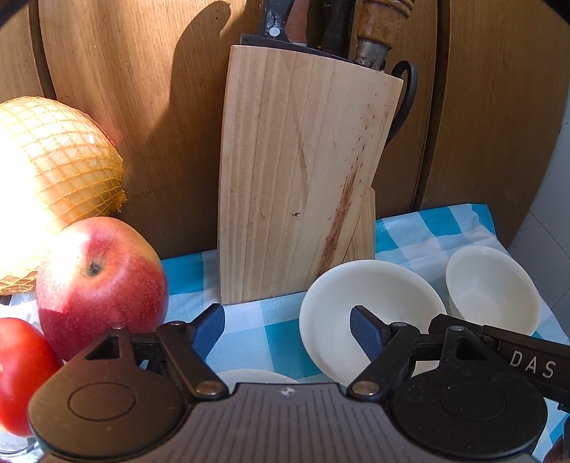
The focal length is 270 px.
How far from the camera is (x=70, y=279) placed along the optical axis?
9.2 centimetres

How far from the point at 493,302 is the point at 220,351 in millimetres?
281

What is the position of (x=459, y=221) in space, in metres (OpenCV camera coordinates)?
(0.246, -0.033, 0.318)

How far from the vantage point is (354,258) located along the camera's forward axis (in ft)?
0.800

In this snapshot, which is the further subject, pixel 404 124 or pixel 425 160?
pixel 425 160

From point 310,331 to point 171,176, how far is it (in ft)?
0.615

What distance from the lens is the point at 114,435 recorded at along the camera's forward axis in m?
0.036

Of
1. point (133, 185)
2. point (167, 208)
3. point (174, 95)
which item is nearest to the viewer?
point (174, 95)

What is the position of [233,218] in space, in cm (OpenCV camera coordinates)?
(-3.8, -1.9, 18.8)

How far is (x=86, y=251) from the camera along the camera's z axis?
102 mm

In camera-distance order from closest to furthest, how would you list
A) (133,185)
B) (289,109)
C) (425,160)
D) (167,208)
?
(289,109), (133,185), (167,208), (425,160)

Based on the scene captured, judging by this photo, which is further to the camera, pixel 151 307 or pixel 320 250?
pixel 320 250

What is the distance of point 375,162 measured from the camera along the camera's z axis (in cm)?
17.9

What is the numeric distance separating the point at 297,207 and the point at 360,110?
0.272 feet

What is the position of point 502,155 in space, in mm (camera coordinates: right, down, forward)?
(330, -137, 287)

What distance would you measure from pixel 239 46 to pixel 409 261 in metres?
0.264

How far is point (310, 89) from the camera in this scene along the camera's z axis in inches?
5.36

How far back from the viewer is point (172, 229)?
0.899ft

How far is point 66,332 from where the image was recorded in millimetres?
87

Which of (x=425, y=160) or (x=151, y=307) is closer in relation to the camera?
(x=151, y=307)

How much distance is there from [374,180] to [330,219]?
4.60 inches

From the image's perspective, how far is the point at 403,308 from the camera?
0.210 m

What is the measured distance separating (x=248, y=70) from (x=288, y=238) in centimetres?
12.9
